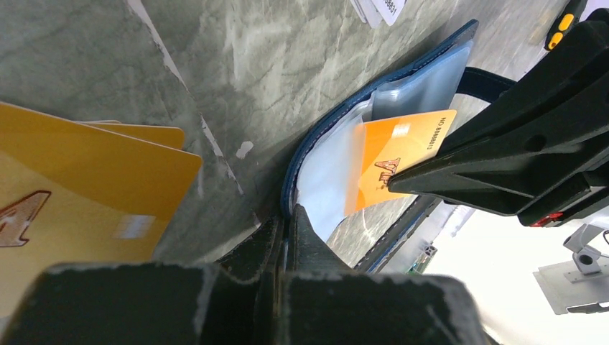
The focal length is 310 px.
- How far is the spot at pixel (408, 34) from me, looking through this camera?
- 15.0 centimetres
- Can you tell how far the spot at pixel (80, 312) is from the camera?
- 3.1 centimetres
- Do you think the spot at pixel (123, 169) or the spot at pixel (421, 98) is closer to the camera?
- the spot at pixel (123, 169)
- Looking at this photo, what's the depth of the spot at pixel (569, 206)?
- 16.6 centimetres
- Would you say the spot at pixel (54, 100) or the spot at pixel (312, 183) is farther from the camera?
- the spot at pixel (312, 183)
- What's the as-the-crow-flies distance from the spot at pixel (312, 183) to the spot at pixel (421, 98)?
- 7.7 centimetres
